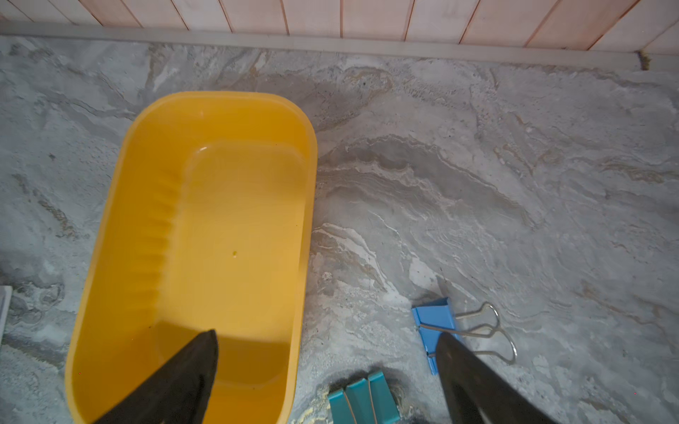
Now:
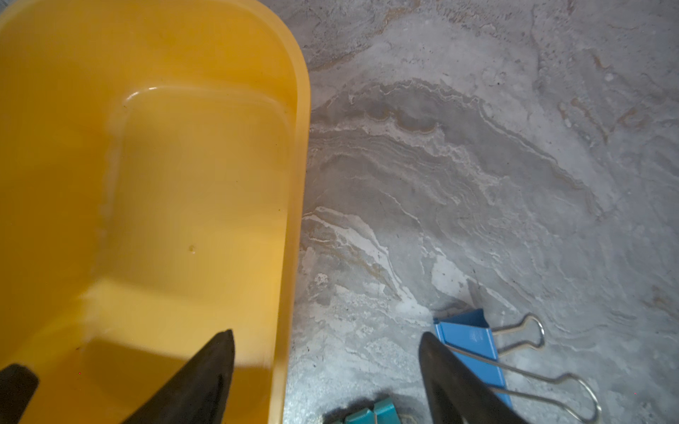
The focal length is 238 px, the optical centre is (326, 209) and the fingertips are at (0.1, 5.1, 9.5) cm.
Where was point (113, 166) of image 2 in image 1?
[184, 195]
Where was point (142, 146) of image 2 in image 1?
[204, 182]
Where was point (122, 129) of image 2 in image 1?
[192, 171]
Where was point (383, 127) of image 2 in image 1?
[369, 167]
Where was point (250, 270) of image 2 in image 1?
[275, 269]
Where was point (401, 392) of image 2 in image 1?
[390, 365]
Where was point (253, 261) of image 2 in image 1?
[277, 262]
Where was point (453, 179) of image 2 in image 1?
[421, 202]
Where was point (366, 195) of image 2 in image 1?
[359, 214]
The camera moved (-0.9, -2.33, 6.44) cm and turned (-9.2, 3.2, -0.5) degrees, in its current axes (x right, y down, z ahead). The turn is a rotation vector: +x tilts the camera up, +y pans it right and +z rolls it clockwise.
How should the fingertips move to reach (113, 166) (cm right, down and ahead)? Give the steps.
In image 1: (184, 195)
Lens distortion: small
With the camera's turn undone = (184, 195) rotated by (9.2, -3.2, 0.5) degrees = (162, 153)
Disparity in x = 162 - 113 = 49 px
Pixels from centre = 162 - 326 = -164 px
Depth = (focal length * move right - pixels from centre * move ahead) / disparity = (238 * (-0.9) - (-164) * 6.44) / 49 = (-214.2 - (-1056.16)) / 49 = 841.96 / 49 = 17.2 cm
Right of the camera: about -15.4 cm
Down from the camera: about -2.9 cm
From the fingertips = (right, down, depth) - fingertips = (-15.4, -2.9, 17.2) - (0.1, 5.1, 9.5) = (-15.5, -8.0, 7.7) cm
Is that point where the fingertips would close? no
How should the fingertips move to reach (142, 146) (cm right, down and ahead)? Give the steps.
In image 1: (204, 182)
Lens distortion: small
With the camera's turn undone = (204, 182) rotated by (9.2, -3.2, 0.5) degrees = (183, 139)
Disparity in x = 183 - 142 = 41 px
Pixels from centre = 183 - 326 = -143 px
Depth = (focal length * move right - pixels from centre * move ahead) / disparity = (238 * (-0.9) - (-143) * 6.44) / 41 = (-214.2 - (-920.92)) / 41 = 706.72 / 41 = 17.2 cm
Right of the camera: about -13.3 cm
Down from the camera: about -4.3 cm
From the fingertips = (right, down, depth) - fingertips = (-13.3, -4.3, 17.2) - (0.1, 5.1, 9.5) = (-13.4, -9.4, 7.7) cm
Is that point where the fingertips would close? no
